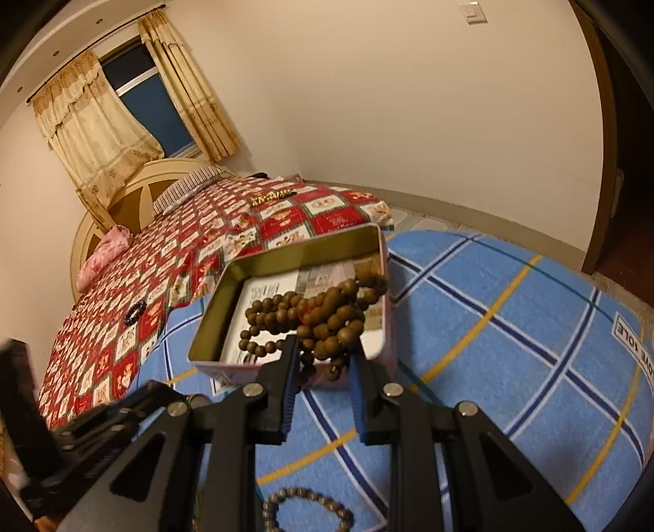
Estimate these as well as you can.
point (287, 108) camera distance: 1.73 m
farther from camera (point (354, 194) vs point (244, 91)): point (244, 91)
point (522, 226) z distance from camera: 0.86 m
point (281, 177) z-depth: 2.32 m
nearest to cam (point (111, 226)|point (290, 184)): point (290, 184)
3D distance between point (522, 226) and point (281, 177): 2.11 m
